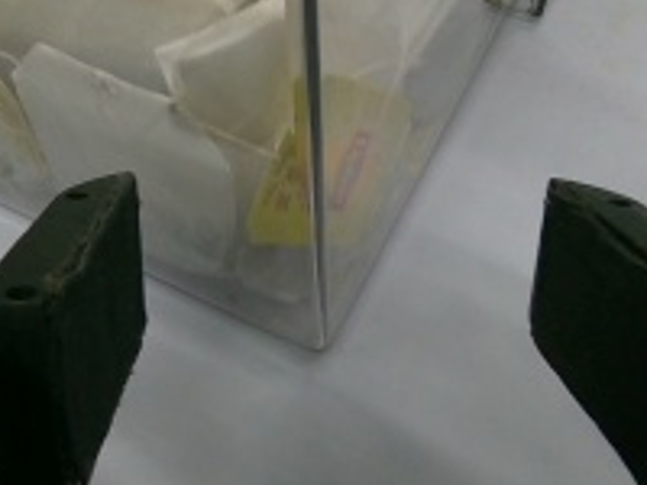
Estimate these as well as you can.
From where this photo was taken, how far away is the surface at (x=593, y=8), in centimetres? Return JSON.

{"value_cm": 20}

Hey, which is nearer the camera, the surface at (x=244, y=1) or the surface at (x=415, y=263)? Return JSON.

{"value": "surface at (x=244, y=1)"}

distance from the surface at (x=460, y=386) to the surface at (x=415, y=263), in centimetres? Return JSON.

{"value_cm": 3}

Along the viewing direction, how far away is the surface at (x=380, y=354), in centimetres? Return JSON.

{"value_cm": 14}

Please tell me the depth of the surface at (x=182, y=302) as seen from the camera. (in centimetres) Return JSON.

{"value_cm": 15}

Distance of the surface at (x=234, y=299) from the lens, in centimetres? Return JSON.

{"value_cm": 14}

